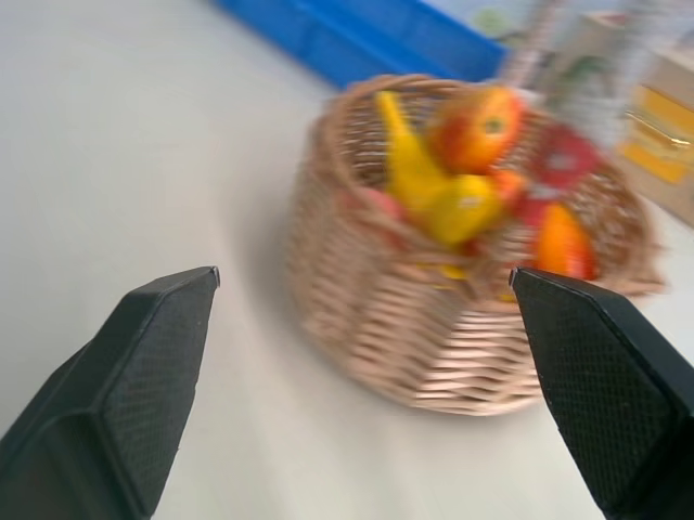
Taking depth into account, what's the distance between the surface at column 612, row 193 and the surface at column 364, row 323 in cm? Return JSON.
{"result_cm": 18.1}
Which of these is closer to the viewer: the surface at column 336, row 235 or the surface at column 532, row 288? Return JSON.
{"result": "surface at column 532, row 288"}
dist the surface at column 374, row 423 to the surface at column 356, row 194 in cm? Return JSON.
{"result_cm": 11.9}
